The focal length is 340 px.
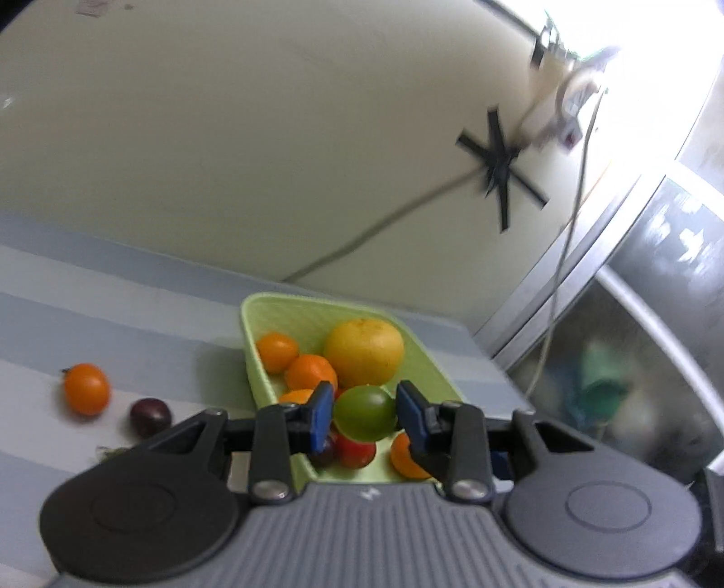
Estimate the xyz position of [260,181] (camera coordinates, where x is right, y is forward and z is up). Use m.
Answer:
(-0.108, 0.303, 0.128)

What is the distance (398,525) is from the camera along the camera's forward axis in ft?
0.154

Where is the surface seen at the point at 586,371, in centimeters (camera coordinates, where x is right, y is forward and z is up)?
(40.9, 53.6, -11.5)

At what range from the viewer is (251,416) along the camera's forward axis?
21.2cm

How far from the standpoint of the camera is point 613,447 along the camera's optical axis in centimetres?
46.1

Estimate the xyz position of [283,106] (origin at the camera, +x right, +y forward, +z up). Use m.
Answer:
(-0.079, 0.260, 0.187)

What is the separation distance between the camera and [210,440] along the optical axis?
7.5cm

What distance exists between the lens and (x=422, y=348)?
1.016 ft

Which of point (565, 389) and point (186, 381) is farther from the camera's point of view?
point (565, 389)

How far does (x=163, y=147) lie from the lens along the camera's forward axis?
236mm

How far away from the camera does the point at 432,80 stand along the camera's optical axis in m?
0.290

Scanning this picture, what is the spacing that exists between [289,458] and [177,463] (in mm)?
27

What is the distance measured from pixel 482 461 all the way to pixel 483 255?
48.6cm

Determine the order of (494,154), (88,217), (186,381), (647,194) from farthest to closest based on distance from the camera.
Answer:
(647,194) > (494,154) > (88,217) > (186,381)

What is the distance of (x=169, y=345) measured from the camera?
216 millimetres

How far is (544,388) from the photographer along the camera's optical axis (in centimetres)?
60.0

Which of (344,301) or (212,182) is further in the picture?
(344,301)

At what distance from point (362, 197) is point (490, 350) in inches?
17.38

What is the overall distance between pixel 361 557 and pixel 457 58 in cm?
40.0

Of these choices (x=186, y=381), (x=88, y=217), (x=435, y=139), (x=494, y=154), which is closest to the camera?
(x=186, y=381)

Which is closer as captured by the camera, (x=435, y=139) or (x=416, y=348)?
(x=416, y=348)

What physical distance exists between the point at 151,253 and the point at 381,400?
286 mm

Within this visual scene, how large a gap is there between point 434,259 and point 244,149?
11.85 inches
